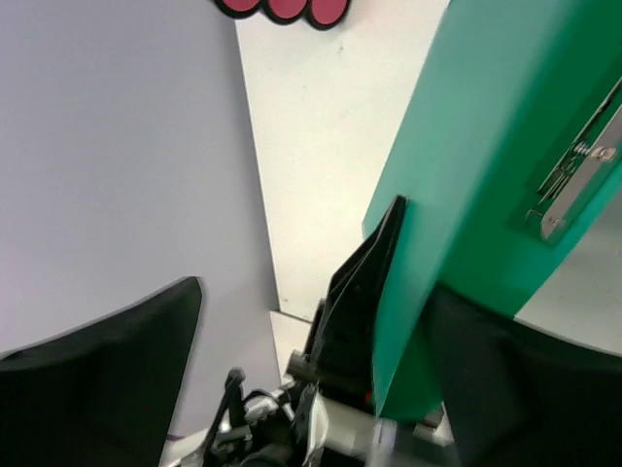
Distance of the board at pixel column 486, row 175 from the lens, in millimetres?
106mm.
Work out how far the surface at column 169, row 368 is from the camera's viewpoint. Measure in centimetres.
The camera is 11.4cm from the surface at column 169, row 368.
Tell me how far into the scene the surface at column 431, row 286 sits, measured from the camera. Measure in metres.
Close to 0.128m.
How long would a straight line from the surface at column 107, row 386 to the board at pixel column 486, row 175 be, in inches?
My estimate is 4.2in.
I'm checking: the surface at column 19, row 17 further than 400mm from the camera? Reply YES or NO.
YES
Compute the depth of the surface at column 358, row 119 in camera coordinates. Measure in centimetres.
Estimated at 50.5cm.
